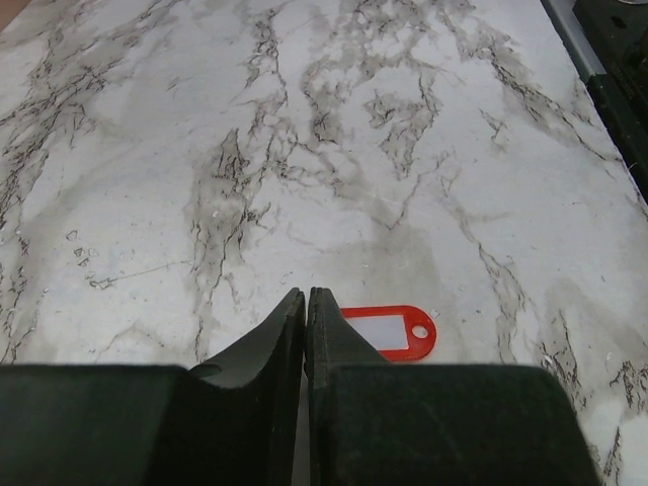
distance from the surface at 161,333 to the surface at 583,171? 0.212 m
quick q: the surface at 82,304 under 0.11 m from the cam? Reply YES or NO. NO
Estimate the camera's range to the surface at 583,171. 0.198 m
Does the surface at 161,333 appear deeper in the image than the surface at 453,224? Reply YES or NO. NO
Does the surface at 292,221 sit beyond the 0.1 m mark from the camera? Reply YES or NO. YES
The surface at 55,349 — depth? 0.156 m
